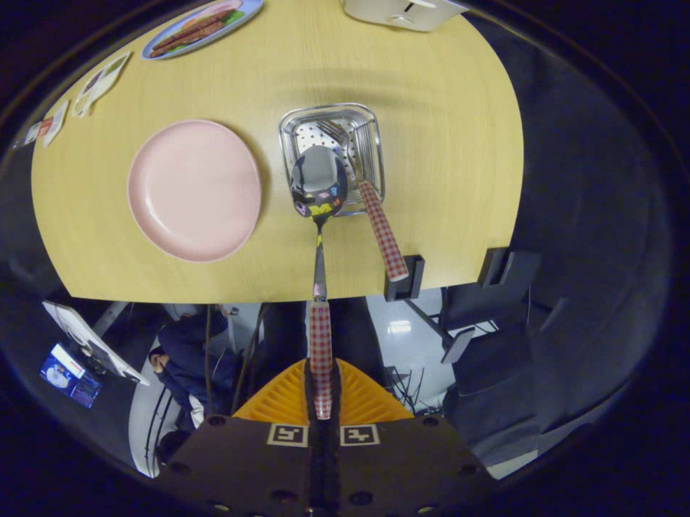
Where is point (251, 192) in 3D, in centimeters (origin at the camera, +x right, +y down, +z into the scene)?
(-10.8, -9.0, 24.7)

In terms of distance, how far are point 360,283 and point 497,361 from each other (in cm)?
80.6

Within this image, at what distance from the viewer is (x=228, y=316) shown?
120.6 cm

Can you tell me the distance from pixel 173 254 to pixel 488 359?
3.393ft

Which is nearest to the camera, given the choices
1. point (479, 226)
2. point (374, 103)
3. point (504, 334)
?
point (374, 103)

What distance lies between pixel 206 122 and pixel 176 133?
2.07 inches

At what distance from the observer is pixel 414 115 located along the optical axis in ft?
0.72

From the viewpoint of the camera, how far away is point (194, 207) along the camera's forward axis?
0.25 m

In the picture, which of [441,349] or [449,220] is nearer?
[449,220]

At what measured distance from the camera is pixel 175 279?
1.010 feet

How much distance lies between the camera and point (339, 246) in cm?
30.9

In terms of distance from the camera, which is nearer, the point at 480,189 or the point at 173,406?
the point at 480,189

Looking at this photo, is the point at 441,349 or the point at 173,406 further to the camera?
the point at 441,349

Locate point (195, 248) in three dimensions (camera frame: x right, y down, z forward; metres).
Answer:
(-0.204, -0.018, 0.271)

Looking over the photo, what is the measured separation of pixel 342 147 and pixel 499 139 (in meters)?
0.24

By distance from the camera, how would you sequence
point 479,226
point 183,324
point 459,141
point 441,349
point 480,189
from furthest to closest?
point 441,349 > point 183,324 > point 479,226 > point 480,189 > point 459,141

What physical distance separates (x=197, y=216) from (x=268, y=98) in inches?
7.73

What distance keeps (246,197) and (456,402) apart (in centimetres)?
113.4

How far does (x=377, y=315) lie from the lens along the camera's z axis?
1.29 m

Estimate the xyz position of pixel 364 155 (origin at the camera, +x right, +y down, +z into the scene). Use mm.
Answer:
(23, -136, 241)

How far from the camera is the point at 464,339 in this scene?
0.61 metres

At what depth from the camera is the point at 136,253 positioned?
272mm

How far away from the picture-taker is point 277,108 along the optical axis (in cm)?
20.3
